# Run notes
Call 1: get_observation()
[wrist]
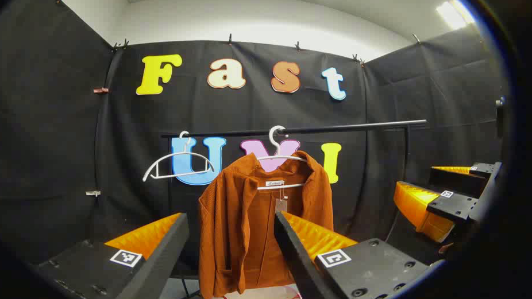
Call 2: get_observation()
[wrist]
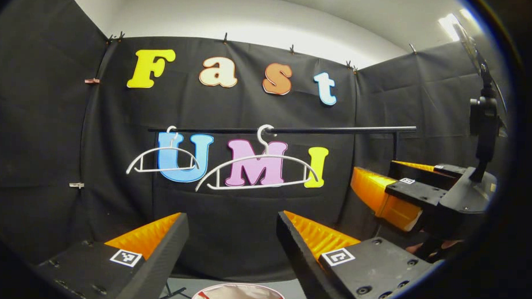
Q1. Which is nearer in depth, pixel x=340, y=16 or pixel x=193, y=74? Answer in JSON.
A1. {"value": "pixel x=193, y=74"}

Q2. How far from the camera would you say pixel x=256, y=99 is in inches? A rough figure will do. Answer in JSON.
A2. {"value_in": 43}

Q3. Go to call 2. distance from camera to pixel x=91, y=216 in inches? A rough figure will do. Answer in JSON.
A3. {"value_in": 26}

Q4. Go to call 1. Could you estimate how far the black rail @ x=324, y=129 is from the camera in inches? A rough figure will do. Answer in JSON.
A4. {"value_in": 18}

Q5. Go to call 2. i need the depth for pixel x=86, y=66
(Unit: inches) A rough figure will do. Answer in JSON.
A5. {"value_in": 23}

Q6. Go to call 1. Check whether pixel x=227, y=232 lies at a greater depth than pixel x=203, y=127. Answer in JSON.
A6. {"value": false}

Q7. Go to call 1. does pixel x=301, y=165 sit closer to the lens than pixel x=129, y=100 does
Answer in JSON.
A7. {"value": true}

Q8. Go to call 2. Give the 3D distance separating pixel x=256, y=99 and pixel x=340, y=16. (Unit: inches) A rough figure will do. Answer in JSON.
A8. {"value_in": 78}

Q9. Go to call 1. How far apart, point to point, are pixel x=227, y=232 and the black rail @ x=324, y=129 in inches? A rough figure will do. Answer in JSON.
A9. {"value_in": 16}

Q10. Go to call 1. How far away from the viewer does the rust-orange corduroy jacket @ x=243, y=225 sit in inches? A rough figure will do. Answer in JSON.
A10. {"value_in": 16}

